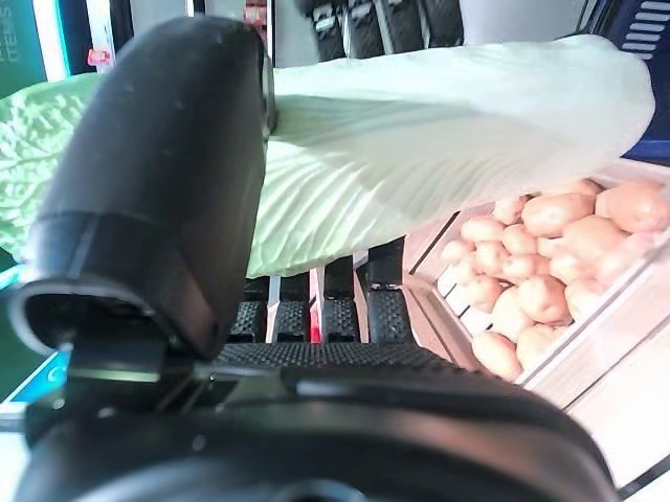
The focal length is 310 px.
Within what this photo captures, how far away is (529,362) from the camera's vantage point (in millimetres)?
447

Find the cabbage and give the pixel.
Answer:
[418,135]

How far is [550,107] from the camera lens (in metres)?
0.115
